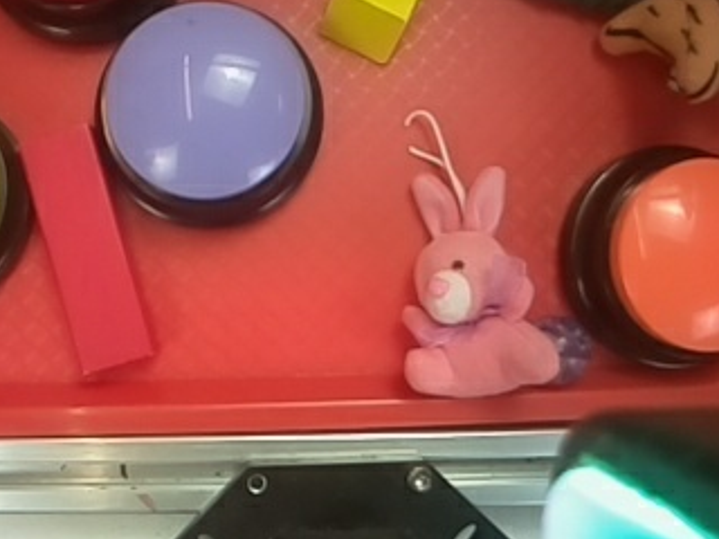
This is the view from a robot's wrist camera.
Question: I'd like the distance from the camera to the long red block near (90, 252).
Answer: approximately 0.269 meters

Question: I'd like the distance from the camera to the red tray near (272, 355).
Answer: approximately 0.287 meters

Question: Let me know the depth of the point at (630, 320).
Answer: approximately 0.281 meters

